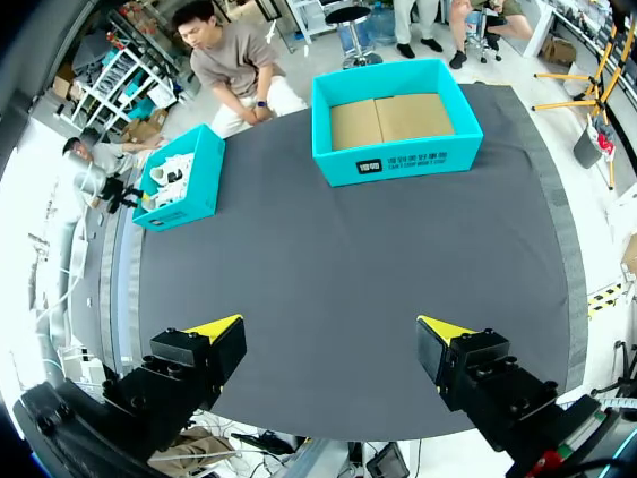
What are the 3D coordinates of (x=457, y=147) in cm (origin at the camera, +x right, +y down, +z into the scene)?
(29.5, -19.5, 41.8)

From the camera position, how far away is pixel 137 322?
77.6cm

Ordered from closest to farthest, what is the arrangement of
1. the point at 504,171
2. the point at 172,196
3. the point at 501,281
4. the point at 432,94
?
the point at 501,281
the point at 504,171
the point at 432,94
the point at 172,196

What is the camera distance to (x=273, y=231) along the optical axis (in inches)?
24.88

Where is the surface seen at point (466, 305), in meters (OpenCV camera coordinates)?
(0.320, 0.147, 0.430)

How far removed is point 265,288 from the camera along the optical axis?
60.0 cm

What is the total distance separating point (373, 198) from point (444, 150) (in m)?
0.207

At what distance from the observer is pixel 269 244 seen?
24.68 inches

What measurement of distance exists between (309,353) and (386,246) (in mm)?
312

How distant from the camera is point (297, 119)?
71.6cm

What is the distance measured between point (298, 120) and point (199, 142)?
33.5 cm

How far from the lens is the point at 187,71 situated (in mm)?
2390

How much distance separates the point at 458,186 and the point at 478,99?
0.348 meters

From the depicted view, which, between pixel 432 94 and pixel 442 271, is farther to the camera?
pixel 432 94

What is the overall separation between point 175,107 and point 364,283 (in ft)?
12.654

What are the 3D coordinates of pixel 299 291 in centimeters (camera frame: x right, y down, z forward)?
(-4.7, 12.8, 56.7)

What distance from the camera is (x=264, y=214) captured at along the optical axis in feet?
2.155

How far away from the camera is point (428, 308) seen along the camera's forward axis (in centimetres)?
45.9

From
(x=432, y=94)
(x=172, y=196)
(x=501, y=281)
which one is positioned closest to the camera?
(x=501, y=281)

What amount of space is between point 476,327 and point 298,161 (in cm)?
63.9

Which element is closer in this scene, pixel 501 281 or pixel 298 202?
pixel 501 281

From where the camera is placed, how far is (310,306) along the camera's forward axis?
0.549 meters

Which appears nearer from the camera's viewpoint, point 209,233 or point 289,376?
point 289,376
